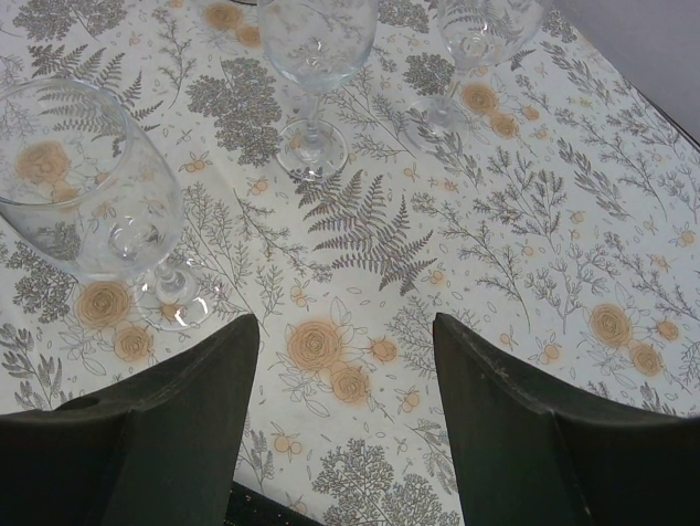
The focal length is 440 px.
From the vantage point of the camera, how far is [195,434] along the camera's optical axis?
3.51 inches

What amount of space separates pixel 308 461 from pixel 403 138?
306mm

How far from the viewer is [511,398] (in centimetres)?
7.9

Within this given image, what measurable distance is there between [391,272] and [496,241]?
0.349 ft

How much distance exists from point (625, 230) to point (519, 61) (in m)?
0.222

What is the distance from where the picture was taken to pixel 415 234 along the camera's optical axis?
396 mm

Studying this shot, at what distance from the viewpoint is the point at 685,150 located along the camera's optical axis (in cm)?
47.2

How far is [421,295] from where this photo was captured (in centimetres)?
37.6

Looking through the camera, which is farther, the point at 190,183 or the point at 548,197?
the point at 548,197

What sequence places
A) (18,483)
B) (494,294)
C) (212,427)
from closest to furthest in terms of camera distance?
(18,483), (212,427), (494,294)

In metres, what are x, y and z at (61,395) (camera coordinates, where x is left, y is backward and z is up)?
(0.214, -0.316, -0.098)

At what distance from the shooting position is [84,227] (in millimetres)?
180

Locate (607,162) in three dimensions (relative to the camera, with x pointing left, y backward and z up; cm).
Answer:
(-27.1, -45.3, 10.5)

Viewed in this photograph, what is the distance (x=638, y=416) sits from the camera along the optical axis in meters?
0.066

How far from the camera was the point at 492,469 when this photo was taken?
0.288ft

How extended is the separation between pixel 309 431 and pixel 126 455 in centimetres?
28.3

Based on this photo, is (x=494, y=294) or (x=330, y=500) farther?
(x=494, y=294)

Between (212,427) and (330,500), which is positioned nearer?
(212,427)

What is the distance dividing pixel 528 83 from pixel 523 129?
0.066m

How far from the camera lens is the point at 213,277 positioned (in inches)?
14.18

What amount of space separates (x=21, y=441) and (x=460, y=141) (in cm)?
44.4

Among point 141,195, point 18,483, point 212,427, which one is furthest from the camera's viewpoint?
point 141,195

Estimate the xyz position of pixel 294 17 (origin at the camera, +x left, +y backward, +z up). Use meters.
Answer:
(0.034, -0.263, 0.149)
